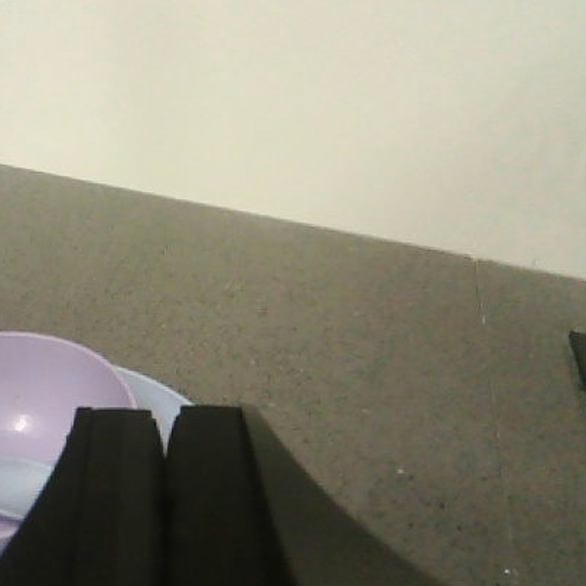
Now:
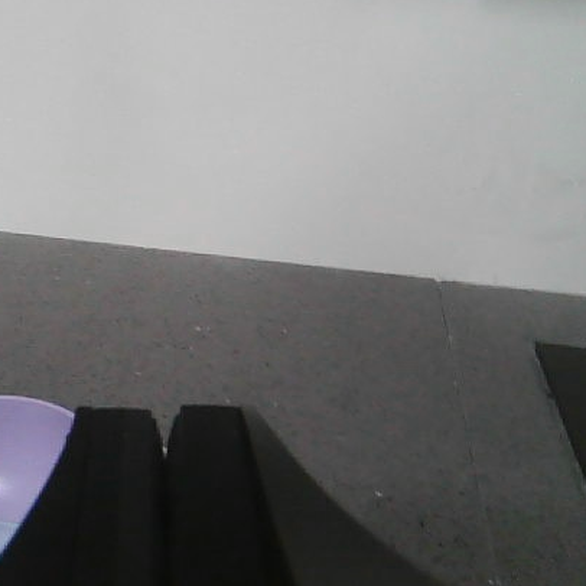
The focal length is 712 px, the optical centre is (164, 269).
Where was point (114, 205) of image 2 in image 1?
[151, 154]
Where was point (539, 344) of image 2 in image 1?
[573, 333]
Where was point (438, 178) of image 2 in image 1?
[489, 156]
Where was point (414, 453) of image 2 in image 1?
[439, 432]
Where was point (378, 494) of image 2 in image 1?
[400, 471]
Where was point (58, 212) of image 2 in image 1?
[93, 156]
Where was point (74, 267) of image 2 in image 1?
[105, 213]
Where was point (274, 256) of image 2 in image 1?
[309, 221]
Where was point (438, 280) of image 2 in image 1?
[474, 261]
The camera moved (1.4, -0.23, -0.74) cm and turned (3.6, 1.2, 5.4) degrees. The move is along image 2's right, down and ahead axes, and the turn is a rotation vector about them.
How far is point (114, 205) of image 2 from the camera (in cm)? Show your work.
In image 1: (151, 154)
Lens distortion: small
Without the rotation = (151, 154) rotated by (-3.6, -1.2, -5.4) degrees = (128, 202)
Parallax in x = 128 - 114 = 14 px
Pixels from centre = 128 - 164 = -36 px
Depth = (focal length * move right - pixels from centre * move ahead) / parallax = (712 * 1.4 - (-36) * (-0.74)) / 14 = (996.8 - 26.64) / 14 = 970.16 / 14 = 69.3 cm
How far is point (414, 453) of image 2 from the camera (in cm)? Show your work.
In image 1: (439, 432)
Lens distortion: small
Without the rotation = (439, 432) rotated by (-3.6, -1.2, -5.4) degrees = (442, 452)
Parallax in x = 442 - 414 = 28 px
Pixels from centre = 442 - 164 = 278 px
Depth = (focal length * move right - pixels from centre * move ahead) / parallax = (712 * 1.4 - 278 * (-0.74)) / 28 = (996.8 - (-205.72)) / 28 = 1202.52 / 28 = 42.9 cm
